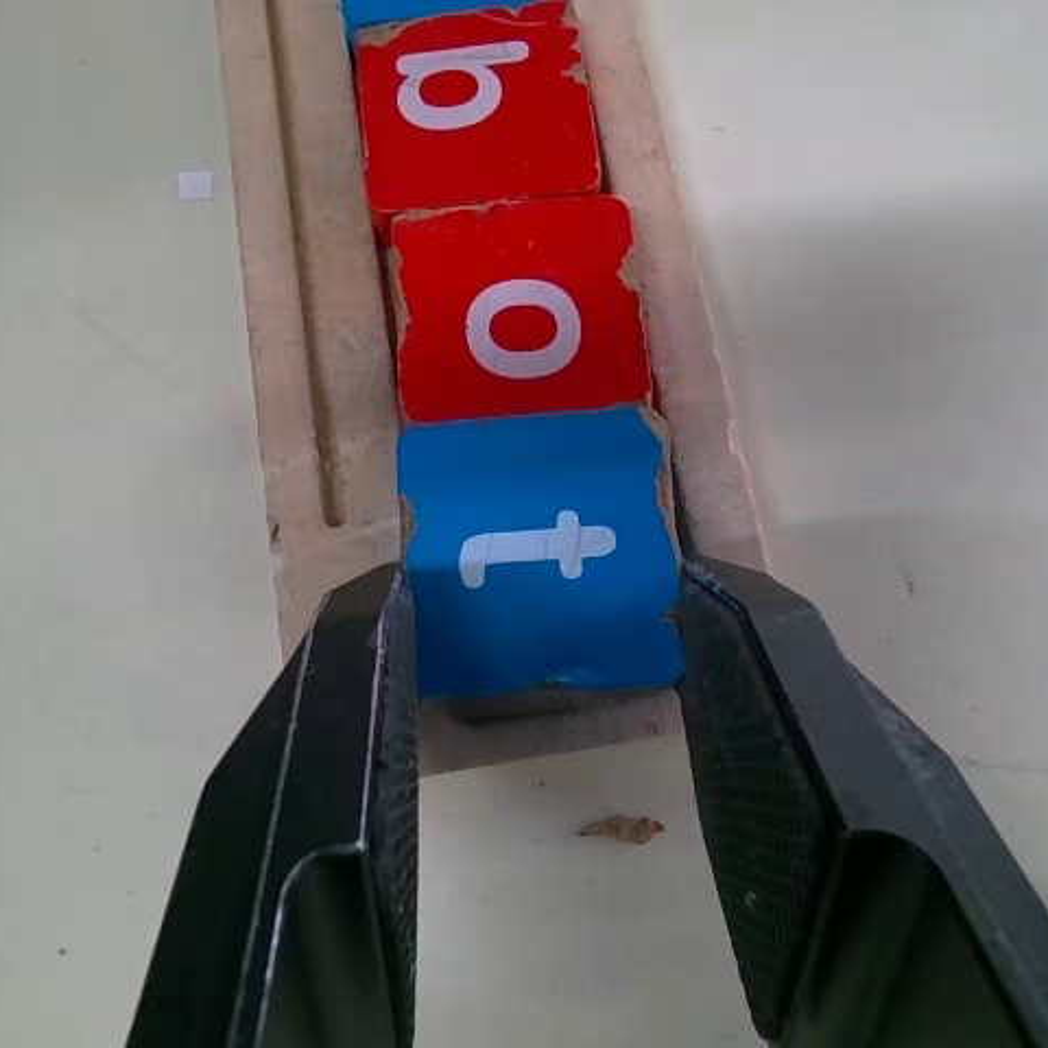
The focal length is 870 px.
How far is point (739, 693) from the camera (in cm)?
7.6
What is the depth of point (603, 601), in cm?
9.2
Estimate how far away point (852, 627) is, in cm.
11.1
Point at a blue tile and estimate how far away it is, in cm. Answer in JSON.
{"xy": [560, 599], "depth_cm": 9.2}
